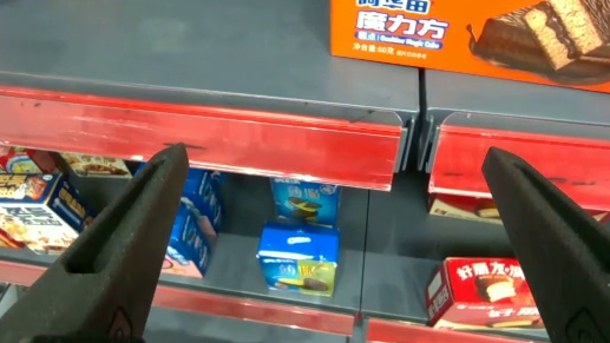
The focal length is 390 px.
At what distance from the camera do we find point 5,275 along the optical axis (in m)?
0.640

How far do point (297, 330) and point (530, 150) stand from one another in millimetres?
547

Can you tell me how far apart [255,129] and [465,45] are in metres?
0.130

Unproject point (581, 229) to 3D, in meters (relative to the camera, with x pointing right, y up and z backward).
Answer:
(0.064, -0.013, -0.088)

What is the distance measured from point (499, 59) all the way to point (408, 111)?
60 millimetres

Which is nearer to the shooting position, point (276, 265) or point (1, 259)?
point (276, 265)

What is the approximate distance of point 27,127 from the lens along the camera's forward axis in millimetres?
257

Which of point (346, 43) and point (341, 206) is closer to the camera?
point (346, 43)

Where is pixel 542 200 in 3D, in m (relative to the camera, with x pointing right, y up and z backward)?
(0.060, -0.007, -0.096)

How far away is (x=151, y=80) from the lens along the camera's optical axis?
23.8 centimetres

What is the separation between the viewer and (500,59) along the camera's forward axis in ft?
0.706

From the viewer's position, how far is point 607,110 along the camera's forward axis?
20.9 cm

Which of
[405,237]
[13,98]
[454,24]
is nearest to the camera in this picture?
[454,24]

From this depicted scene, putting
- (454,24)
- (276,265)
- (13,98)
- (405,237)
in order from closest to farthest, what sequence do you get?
(454,24)
(13,98)
(276,265)
(405,237)

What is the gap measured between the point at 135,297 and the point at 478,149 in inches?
7.65

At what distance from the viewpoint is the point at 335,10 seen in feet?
0.705

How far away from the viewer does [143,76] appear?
0.789 feet

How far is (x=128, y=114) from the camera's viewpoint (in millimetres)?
239

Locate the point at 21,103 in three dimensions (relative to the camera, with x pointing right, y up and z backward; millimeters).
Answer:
(-179, 43, -244)

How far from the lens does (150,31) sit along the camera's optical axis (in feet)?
0.878

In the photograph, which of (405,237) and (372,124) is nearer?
(372,124)

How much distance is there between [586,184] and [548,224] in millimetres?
167

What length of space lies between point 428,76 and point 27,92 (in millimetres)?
248
